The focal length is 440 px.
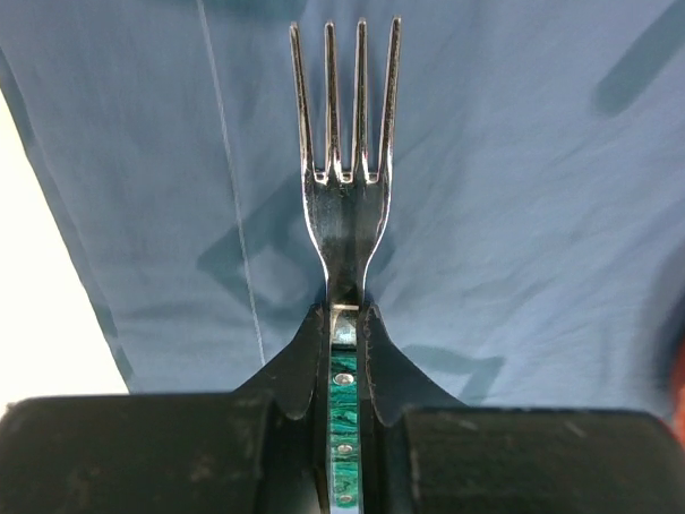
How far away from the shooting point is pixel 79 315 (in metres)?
0.143

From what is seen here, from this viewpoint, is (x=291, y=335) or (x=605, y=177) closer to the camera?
(x=605, y=177)

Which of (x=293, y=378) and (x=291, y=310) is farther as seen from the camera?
(x=291, y=310)

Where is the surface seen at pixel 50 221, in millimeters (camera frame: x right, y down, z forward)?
(-82, -10, 123)

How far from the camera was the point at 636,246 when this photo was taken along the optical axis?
13.4cm

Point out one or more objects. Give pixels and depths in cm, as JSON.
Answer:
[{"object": "steel fork", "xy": [345, 200], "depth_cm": 11.3}]

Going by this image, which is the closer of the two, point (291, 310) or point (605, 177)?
point (605, 177)

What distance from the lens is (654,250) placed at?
13.5cm

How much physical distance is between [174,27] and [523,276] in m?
0.118

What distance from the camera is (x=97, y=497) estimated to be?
30 mm

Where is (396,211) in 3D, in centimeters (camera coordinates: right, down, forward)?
(1.5, -1.3, 12.5)

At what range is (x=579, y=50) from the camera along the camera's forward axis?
102 millimetres

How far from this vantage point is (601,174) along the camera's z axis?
120mm

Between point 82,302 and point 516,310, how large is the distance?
14.2 centimetres

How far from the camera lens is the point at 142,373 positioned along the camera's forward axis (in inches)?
6.27

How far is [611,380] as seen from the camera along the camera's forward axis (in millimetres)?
170

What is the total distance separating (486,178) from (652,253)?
0.063 metres

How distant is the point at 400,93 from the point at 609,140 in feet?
0.189
